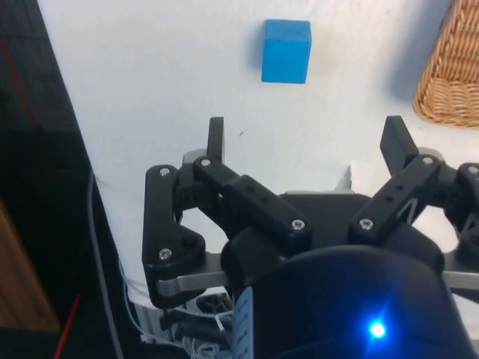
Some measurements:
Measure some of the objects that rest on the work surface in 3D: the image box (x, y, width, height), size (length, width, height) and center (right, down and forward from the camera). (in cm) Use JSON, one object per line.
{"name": "blue cube", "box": [262, 19, 50, 65], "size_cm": [4.9, 4.9, 5.3], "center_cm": [5.1, -14.2, 50.2]}

